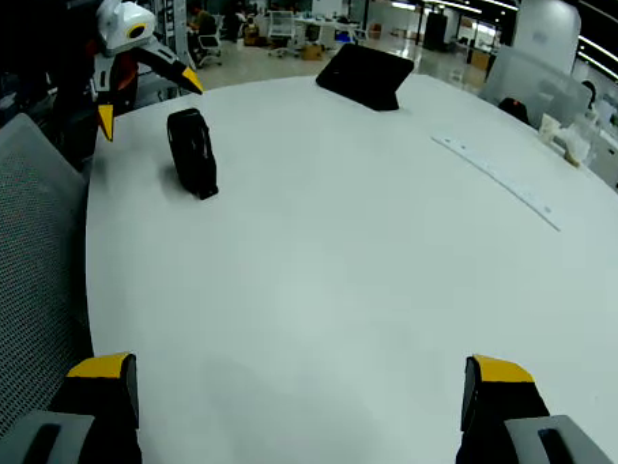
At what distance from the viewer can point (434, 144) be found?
0.47m

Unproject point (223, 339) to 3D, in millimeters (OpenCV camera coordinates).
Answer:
(-63, 82, 201)

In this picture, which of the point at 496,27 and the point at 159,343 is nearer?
the point at 159,343

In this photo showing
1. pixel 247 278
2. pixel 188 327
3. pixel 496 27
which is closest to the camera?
pixel 188 327

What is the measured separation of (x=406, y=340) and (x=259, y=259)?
0.15 meters

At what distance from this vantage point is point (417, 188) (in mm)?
362

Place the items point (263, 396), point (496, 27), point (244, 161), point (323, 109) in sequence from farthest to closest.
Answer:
1. point (496, 27)
2. point (323, 109)
3. point (244, 161)
4. point (263, 396)

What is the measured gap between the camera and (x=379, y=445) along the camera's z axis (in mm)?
153

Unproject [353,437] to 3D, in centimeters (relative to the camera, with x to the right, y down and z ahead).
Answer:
(3.1, 13.9, 15.7)

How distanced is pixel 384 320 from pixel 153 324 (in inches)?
7.41

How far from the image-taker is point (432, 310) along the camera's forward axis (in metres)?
0.23

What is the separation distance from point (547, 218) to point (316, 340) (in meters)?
0.42

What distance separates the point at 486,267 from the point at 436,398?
16.2 centimetres

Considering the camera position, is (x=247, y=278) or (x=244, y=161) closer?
(x=247, y=278)

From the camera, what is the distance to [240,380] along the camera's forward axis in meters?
0.18

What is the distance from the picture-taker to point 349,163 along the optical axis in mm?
387

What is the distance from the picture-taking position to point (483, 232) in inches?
12.36

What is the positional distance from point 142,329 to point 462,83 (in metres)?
4.57

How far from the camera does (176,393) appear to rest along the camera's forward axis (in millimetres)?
165

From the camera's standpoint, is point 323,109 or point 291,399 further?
point 323,109

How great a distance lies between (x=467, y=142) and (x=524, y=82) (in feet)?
2.31

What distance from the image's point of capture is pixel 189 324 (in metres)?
0.20

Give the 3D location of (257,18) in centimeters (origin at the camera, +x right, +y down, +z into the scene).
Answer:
(-81.2, -346.7, 370.4)
